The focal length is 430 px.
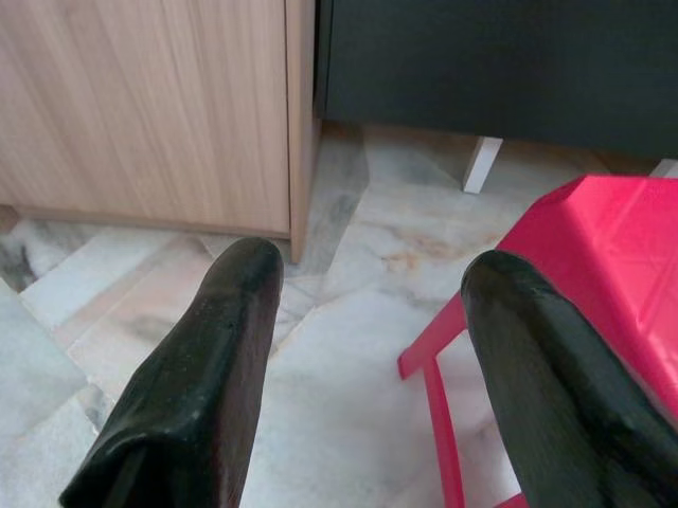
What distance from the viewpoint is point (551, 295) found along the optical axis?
76 millimetres

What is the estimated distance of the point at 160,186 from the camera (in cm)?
68.6

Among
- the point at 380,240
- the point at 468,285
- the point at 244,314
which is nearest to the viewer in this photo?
the point at 244,314

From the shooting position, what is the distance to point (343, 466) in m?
0.61

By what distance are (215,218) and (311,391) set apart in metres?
0.33

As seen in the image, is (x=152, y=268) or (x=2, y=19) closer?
(x=2, y=19)

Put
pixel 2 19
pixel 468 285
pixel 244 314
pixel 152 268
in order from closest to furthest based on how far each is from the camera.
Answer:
pixel 244 314 → pixel 468 285 → pixel 2 19 → pixel 152 268

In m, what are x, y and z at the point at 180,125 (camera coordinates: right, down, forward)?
(-0.225, -0.176, 0.590)

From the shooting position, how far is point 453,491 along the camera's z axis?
1.606 ft

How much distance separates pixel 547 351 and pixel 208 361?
0.05m

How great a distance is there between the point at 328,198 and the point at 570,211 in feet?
2.12

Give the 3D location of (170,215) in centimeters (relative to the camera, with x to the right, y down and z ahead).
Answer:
(-30.1, -6.5, 74.1)

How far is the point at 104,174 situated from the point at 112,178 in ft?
0.04

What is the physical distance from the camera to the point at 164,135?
1.983ft

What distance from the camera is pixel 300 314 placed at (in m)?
0.76

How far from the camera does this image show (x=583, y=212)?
0.33 meters

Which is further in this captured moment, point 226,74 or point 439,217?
point 439,217

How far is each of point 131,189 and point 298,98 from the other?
1.106ft

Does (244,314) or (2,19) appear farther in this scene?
(2,19)

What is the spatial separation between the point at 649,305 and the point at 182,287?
27.35 inches

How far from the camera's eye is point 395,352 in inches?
28.67

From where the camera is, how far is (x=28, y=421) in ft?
2.02

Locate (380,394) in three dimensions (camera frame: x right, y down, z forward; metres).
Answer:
(0.058, 0.223, 0.680)
